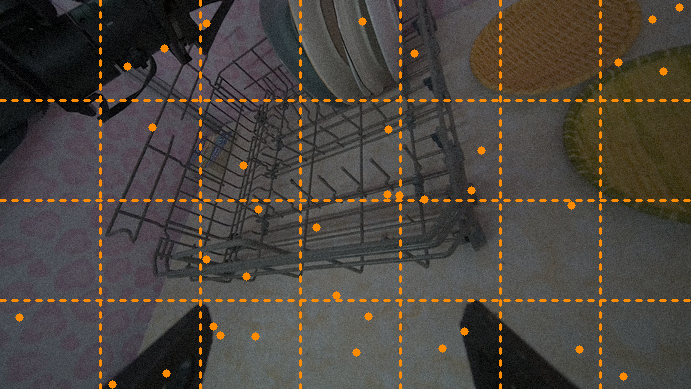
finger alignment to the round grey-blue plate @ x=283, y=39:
0.068 meters to the left, 0.079 meters up.
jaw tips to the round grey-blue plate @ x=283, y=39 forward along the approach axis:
0.342 meters.
